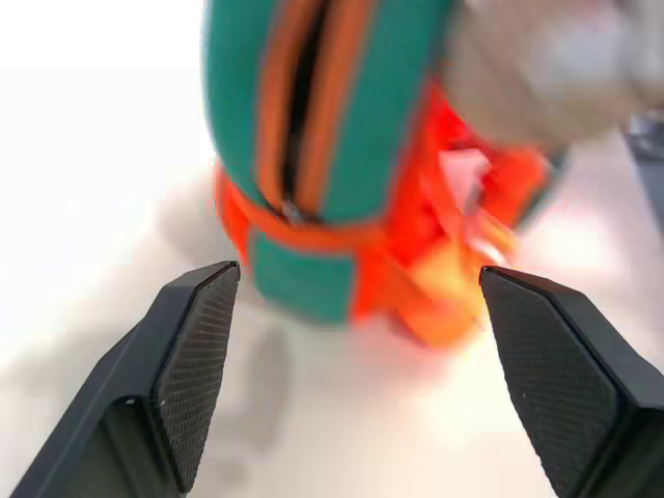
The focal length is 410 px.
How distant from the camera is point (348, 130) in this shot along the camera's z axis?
0.110 metres

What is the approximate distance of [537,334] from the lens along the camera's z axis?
78 mm

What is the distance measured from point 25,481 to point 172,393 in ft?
0.066

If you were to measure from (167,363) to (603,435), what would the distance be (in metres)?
0.067

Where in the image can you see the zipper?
(302, 105)

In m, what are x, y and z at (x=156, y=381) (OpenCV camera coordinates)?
(-0.026, 0.019, 0.060)

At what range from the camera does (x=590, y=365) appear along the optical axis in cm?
6.4

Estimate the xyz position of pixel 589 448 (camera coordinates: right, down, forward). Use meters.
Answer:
(0.041, 0.031, 0.064)

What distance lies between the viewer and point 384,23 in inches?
3.54

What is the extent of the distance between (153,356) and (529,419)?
7.3 cm

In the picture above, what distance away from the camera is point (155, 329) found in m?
0.068

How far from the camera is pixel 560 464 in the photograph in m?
0.071

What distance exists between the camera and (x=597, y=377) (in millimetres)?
62

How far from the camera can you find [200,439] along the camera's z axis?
0.076m
